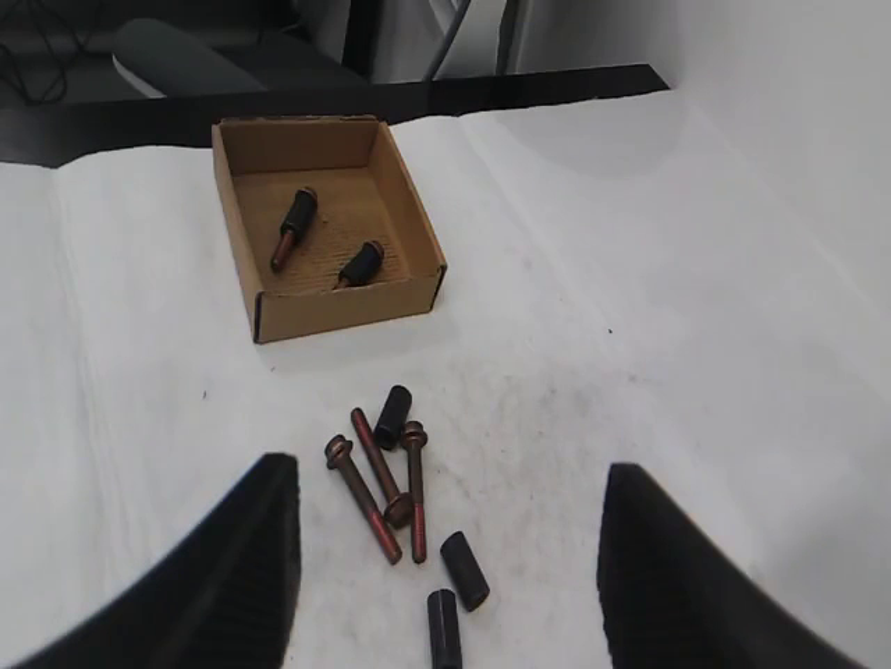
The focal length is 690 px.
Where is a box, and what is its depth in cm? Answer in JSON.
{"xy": [327, 310], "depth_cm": 43.4}
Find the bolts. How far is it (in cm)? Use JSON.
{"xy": [379, 475], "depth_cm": 38.7}
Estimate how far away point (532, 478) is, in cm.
42.1
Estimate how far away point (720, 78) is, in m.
0.731
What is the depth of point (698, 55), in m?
0.754
